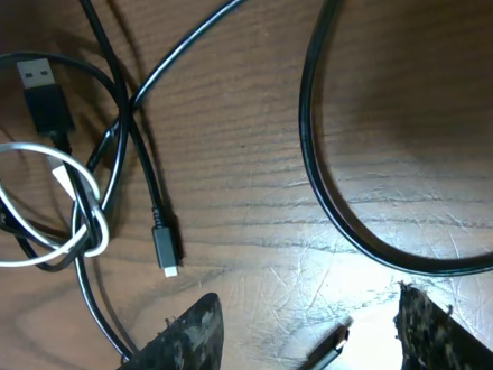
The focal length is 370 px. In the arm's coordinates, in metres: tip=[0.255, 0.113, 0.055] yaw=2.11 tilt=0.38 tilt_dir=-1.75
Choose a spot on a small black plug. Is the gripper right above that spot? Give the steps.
Small black plug: at (166, 252)
Going straight down, the gripper lands at: (347, 253)
Offset right in the picture ~ -0.088 m
Offset up in the picture ~ -0.007 m
Picture right, in the arm's axes = (cos(yaw), sin(yaw)) = (cos(2.11), sin(2.11)) = (-0.513, 0.858)
Picture up, in the arm's axes = (-sin(yaw), cos(yaw)) = (-0.858, -0.513)
Move = offset right * picture right + offset up * picture up = -0.088 * (-0.513, 0.858) + (-0.007) * (-0.858, -0.513) = (0.051, -0.072) m
Goal = tip + move = (0.255, 0.113) + (0.051, -0.072) = (0.306, 0.041) m
Distance to move = sqrt(0.051**2 + (-0.072)**2) = 0.088 m
Lined up (within 0.02 m)? 0.088 >= 0.02, so no
